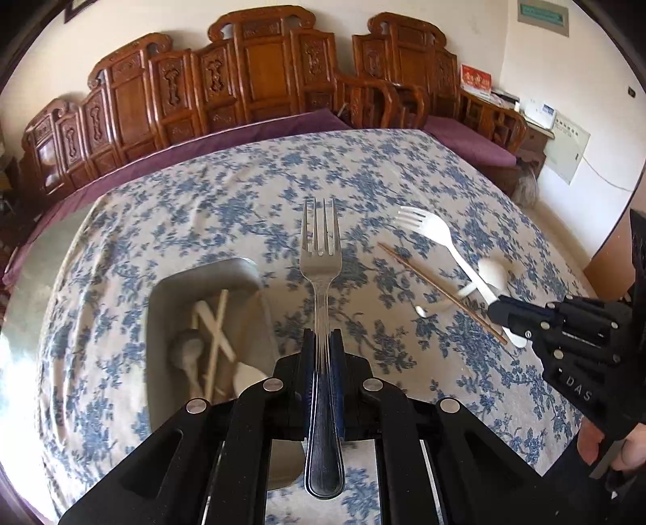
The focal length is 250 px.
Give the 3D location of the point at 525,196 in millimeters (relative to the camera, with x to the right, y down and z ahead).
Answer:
(1398, -543, 1222)

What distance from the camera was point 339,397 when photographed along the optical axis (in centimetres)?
7.5

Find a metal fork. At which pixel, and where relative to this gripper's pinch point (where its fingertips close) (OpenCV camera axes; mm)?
(320, 258), offset (-1, -45, 24)

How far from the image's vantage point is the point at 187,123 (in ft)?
2.96

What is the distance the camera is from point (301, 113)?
40.91 inches

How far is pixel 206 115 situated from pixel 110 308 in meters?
1.07

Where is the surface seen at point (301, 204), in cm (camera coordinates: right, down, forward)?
(-3.3, -11.0, 37.5)

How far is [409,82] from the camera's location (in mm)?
1017

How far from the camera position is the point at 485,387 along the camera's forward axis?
0.20 m

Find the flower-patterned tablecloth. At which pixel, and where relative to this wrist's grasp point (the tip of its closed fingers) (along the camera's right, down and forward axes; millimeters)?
[201,210], offset (-205, -144, 245)

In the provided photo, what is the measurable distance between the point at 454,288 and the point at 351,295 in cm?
13.1

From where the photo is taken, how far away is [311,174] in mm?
435

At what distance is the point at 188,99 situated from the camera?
833mm

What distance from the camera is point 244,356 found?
0.23 meters

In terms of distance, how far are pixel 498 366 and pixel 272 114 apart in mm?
1262

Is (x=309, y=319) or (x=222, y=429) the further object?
(x=309, y=319)

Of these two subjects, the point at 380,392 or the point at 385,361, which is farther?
the point at 385,361

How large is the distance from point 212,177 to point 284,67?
0.90 meters

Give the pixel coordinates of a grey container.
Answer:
(161, 294)
